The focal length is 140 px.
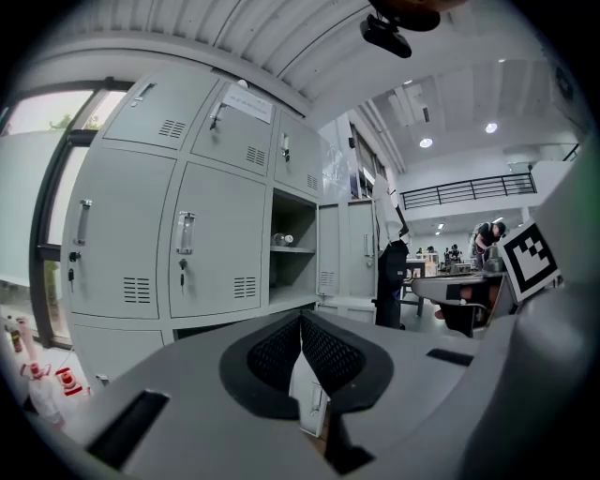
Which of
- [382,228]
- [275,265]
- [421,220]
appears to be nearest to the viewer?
[275,265]

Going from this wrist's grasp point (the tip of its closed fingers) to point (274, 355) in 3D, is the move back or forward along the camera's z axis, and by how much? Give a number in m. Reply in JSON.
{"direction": "back", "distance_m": 0.039}

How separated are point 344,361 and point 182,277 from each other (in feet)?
1.182

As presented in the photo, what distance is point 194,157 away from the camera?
12.56 inches

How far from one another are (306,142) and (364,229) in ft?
1.741

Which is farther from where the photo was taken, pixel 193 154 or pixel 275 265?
pixel 275 265

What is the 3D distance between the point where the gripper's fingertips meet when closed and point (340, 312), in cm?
53.3

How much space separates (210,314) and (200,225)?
0.245 metres

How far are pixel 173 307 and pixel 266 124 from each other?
28.50 inches

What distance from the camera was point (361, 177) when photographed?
2.942 m

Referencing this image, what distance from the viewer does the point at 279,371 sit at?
0.072 metres

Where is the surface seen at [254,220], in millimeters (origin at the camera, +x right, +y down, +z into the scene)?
(-143, -67, 441)

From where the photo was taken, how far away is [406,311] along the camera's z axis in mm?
1747

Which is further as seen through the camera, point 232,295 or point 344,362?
point 232,295

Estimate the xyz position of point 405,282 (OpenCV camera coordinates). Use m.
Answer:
(1.588, 0.616, 1.779)

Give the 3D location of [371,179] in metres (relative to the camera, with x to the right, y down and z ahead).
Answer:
(2.162, -1.846, 3.744)

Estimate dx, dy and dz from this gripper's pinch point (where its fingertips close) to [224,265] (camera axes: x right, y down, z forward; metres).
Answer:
(-0.217, 0.015, 0.259)

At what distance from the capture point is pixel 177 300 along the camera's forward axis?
0.276 meters

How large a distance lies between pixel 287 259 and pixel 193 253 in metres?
0.591

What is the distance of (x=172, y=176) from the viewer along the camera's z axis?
0.927 ft

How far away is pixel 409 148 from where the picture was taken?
429.0 cm

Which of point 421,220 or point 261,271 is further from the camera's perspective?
point 421,220

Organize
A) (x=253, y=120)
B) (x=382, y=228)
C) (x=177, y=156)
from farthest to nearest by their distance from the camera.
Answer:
1. (x=382, y=228)
2. (x=253, y=120)
3. (x=177, y=156)

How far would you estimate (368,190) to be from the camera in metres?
3.201

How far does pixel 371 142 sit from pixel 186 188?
5.590 metres

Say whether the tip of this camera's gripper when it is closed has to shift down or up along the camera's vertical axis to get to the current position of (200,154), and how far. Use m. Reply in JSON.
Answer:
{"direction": "up", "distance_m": 0.312}

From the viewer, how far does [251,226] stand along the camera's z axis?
0.435 m
